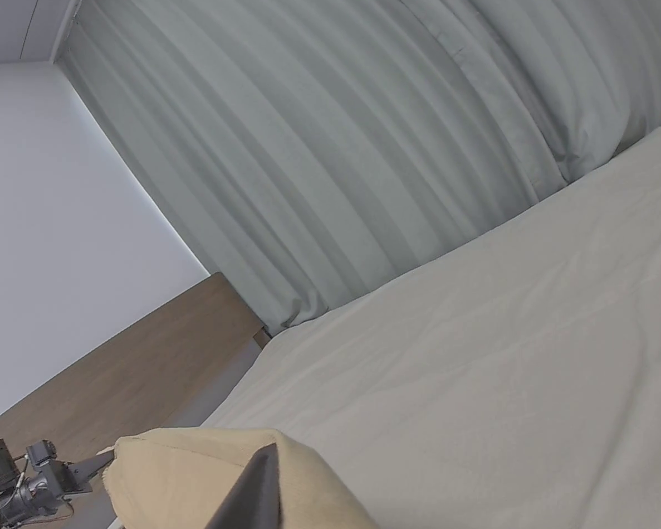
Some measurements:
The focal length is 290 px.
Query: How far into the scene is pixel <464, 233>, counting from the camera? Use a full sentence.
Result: Relative to the camera, pixel <464, 233> sits at a depth of 1063 millimetres.
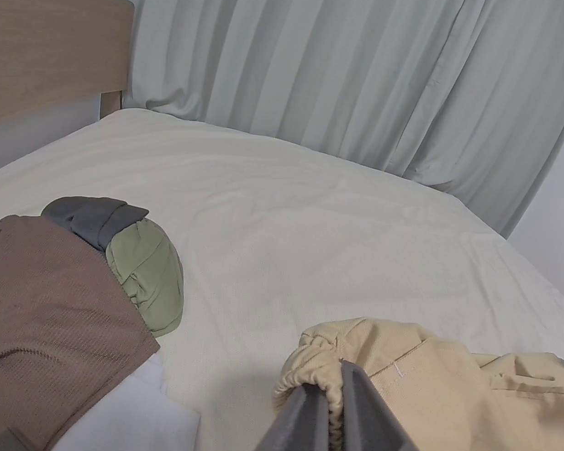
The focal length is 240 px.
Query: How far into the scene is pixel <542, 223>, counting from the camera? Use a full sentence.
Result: Relative to the camera, pixel <542, 223> sits at a depth of 1142 millimetres.
